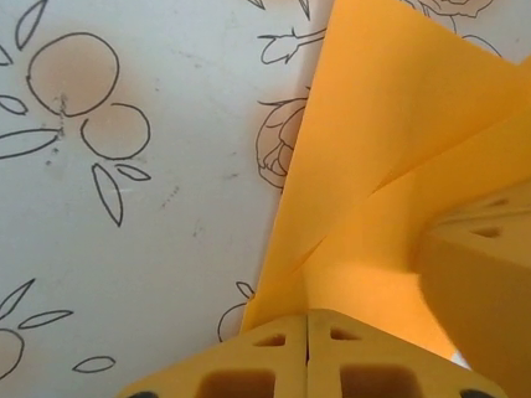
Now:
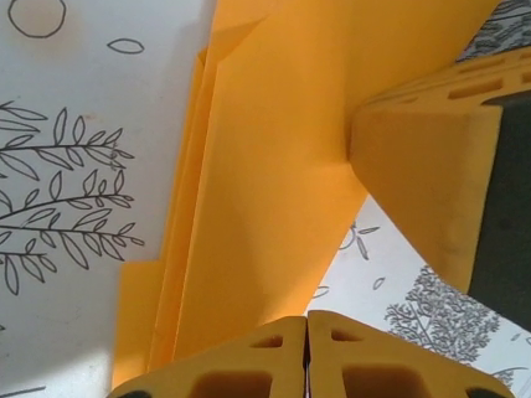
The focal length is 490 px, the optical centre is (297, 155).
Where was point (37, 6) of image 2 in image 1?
out of view
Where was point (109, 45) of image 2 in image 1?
[75, 368]
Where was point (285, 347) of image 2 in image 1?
on the gripper
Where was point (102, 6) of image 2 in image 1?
[67, 330]
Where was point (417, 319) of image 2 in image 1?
out of view
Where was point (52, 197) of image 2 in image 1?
out of view
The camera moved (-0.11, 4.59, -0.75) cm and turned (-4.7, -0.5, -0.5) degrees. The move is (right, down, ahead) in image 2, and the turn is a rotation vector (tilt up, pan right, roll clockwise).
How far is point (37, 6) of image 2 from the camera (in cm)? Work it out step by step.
Same point in image 1: out of view, so can't triangulate
Estimated depth ≈ 7.9 cm
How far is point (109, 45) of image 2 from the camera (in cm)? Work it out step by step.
Same point in image 1: (75, 368)
Lens distortion: small
With the camera's turn undone = (75, 368) rotated by (4.7, 0.5, 0.5) degrees = (85, 319)
Shift in y = 319 − 45 = 274 px
Pixels from centre = 319 − 155 = 164 px
Depth = (focal length × move down − pixels from centre × move ahead) / shift = (490 × 4.59 − 164 × (-0.75)) / 274 = (2249.1 − (-123)) / 274 = 2372.1 / 274 = 8.7 cm
